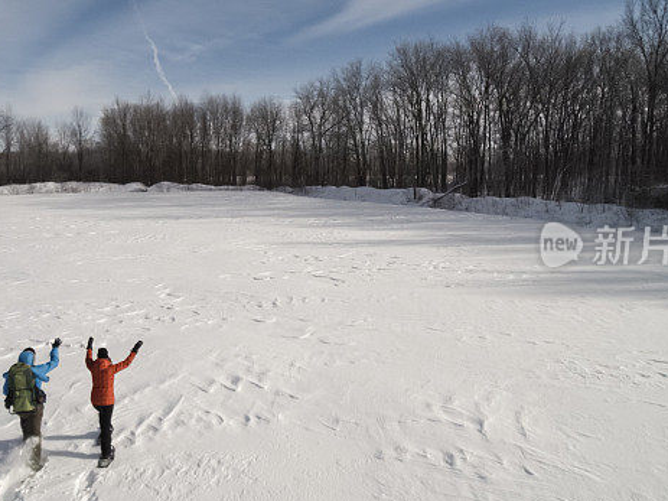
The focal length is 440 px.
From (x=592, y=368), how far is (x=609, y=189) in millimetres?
23477

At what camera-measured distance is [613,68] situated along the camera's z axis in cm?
3229

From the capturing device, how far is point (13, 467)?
9.52 feet

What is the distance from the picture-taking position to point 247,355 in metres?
5.24

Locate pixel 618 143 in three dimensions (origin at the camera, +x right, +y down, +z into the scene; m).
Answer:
(19.95, -7.66, 33.72)

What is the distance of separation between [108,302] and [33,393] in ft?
15.4

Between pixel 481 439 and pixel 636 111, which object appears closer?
pixel 481 439

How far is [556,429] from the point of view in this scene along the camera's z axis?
3940mm

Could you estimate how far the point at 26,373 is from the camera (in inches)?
108

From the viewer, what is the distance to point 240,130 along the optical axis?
5429cm

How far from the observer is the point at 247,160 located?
55.8m

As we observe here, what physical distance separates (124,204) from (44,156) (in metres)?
33.2

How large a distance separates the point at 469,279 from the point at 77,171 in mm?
55030

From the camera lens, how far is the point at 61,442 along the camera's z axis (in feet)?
10.8

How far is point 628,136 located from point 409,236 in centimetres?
2535

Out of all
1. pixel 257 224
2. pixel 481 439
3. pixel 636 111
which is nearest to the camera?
pixel 481 439

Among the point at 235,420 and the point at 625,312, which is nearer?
the point at 235,420

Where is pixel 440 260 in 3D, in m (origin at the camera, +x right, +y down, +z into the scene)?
(2.63, 0.24, 11.50)

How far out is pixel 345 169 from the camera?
48191 mm

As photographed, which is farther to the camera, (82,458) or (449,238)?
(449,238)

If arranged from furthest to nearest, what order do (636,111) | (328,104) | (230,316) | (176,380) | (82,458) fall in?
(328,104), (636,111), (230,316), (176,380), (82,458)

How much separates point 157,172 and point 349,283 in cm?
4974

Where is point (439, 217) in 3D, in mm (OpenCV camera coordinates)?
(5120, -1689, 22675)
